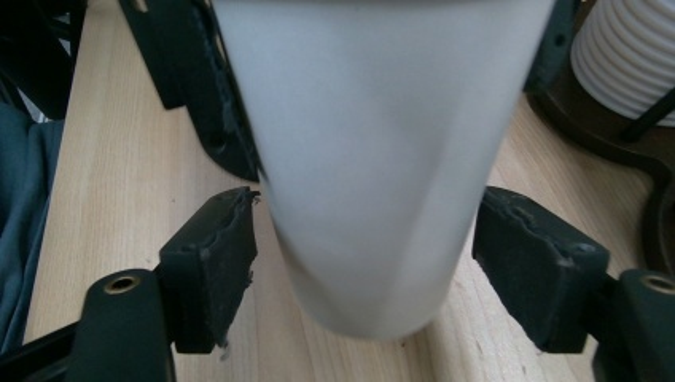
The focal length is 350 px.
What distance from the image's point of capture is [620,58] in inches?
5.70

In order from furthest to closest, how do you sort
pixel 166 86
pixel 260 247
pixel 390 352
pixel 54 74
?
pixel 54 74 > pixel 260 247 > pixel 390 352 > pixel 166 86

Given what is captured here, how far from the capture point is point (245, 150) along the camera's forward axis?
0.261 feet

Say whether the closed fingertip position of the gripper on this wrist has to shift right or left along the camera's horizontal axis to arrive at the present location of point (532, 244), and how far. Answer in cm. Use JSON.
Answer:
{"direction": "right", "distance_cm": 3.2}

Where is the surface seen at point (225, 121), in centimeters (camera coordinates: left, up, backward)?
(2.6, 1.6, -8.0)

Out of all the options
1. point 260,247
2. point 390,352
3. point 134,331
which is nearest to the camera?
point 134,331

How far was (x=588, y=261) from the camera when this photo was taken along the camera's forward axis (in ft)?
0.202

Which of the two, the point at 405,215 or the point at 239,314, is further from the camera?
the point at 239,314

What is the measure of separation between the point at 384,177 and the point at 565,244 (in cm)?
3.8

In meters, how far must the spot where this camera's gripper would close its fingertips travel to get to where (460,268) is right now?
0.068

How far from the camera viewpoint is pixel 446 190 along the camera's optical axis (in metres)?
0.065

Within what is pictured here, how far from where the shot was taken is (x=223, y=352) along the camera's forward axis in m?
0.152

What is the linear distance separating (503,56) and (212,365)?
160 mm

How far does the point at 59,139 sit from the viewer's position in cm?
25.2

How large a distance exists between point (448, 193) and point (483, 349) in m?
0.104

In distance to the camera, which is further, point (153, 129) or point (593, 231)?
point (153, 129)

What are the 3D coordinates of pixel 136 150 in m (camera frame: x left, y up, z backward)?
(0.121, 0.024, -0.208)

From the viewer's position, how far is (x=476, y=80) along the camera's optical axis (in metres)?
0.051

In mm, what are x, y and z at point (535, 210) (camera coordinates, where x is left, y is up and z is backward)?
(-46, -5, -79)

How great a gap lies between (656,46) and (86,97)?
0.309 m

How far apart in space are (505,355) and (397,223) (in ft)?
0.350

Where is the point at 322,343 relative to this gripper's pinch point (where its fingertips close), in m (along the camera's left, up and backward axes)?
(0.015, -0.059, -0.036)

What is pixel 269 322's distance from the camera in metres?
0.155

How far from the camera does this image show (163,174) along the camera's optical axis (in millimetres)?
198

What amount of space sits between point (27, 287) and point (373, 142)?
0.220m

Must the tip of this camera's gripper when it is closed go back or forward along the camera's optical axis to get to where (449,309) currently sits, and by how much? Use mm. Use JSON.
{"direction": "forward", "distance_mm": 35}
